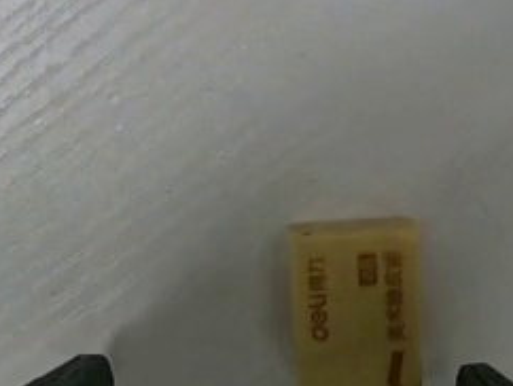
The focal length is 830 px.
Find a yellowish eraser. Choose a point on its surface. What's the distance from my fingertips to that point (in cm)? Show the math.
Where the fingertips would meet: at (278, 377), depth: about 14.9 cm
Yellowish eraser: at (352, 268), depth: about 13.8 cm
Ahead = object depth - fingertip depth = 13.8 - 14.9 = -1.1 cm
Right of the fingertips: about 1.3 cm
Down from the fingertips: about -1.9 cm
Total distance = sqrt(ahead^2 + right^2 + down^2) = sqrt((-1.1)^2 + 1.3^2 + (-1.9)^2) = 2.6 cm
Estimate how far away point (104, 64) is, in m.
0.137
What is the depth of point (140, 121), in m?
0.140
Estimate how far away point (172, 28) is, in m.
0.135
